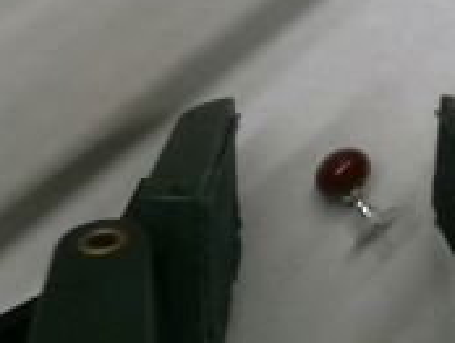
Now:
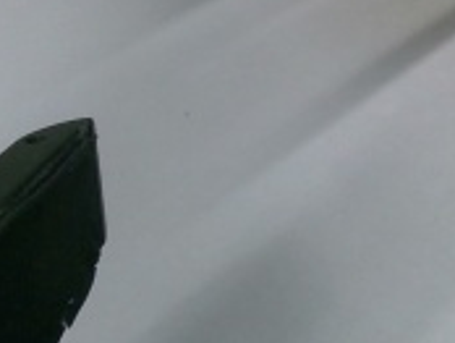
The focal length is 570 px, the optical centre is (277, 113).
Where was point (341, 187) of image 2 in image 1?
out of view
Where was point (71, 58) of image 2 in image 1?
out of view
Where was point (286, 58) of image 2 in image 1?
out of view
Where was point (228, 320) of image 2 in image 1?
out of view
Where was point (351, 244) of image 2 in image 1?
out of view
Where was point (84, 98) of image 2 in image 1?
out of view
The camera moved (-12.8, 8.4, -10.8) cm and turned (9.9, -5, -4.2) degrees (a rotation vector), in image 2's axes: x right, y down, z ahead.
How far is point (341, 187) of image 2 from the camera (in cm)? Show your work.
Match in image 1: out of view, so can't triangulate
Depth ≈ 16.6 cm
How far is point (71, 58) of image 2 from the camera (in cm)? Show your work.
Match in image 1: out of view, so can't triangulate
Depth ≈ 19.2 cm
